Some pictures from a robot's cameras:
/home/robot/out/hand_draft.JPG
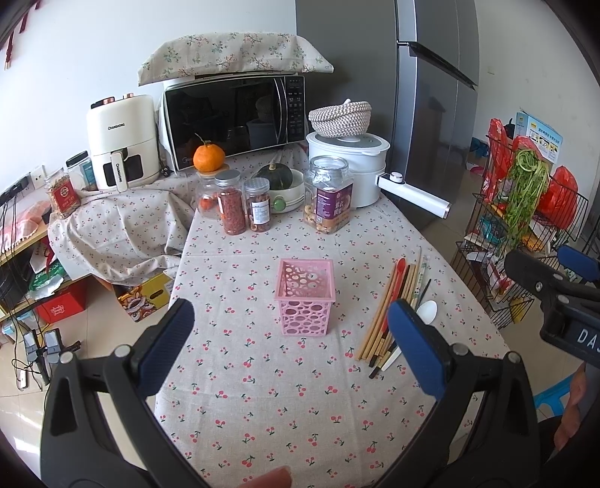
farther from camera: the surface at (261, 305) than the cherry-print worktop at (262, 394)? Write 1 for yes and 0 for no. 1
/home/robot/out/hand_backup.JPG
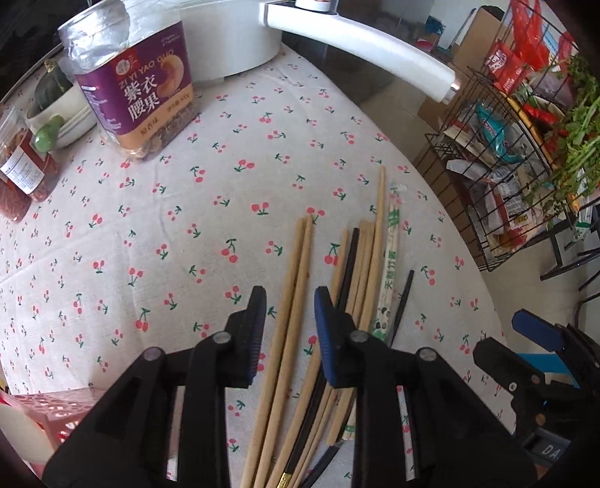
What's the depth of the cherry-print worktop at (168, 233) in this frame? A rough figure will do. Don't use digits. One hundred sixty-one millimetres
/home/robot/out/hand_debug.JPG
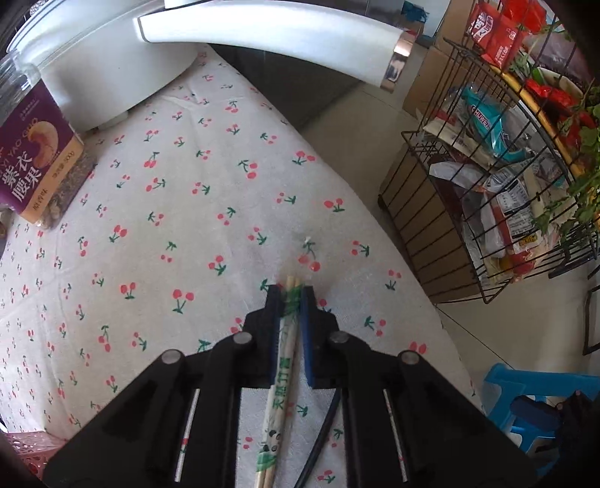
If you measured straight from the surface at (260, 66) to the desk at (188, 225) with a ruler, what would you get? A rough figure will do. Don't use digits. Three hundred eighteen millimetres
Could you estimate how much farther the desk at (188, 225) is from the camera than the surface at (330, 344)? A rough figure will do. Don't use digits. Sixty-four millimetres
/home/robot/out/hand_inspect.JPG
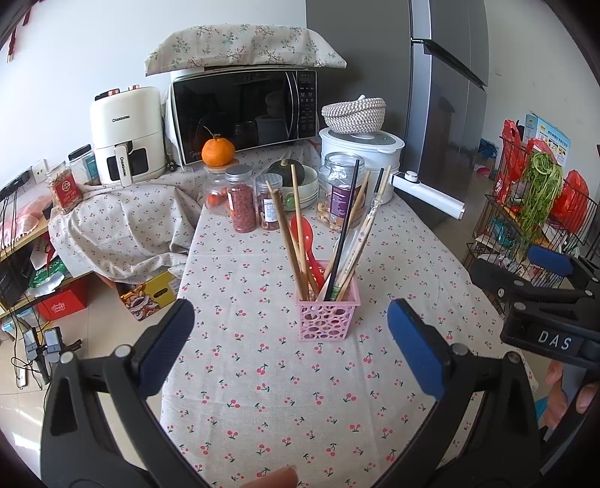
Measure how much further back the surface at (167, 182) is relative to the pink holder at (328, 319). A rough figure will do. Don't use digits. Three hundred thirteen millimetres
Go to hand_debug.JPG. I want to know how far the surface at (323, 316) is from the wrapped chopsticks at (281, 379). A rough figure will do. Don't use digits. Forty-five millimetres
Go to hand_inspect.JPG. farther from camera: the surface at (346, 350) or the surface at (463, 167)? The surface at (463, 167)
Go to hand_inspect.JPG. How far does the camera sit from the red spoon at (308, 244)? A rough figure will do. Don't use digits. Three hundred three millimetres
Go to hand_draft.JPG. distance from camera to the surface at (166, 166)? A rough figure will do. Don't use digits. Six hundred fifty-three millimetres
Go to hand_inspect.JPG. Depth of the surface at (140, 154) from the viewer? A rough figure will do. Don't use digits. Five hundred twenty-four millimetres
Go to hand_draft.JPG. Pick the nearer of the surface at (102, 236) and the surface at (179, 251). The surface at (102, 236)
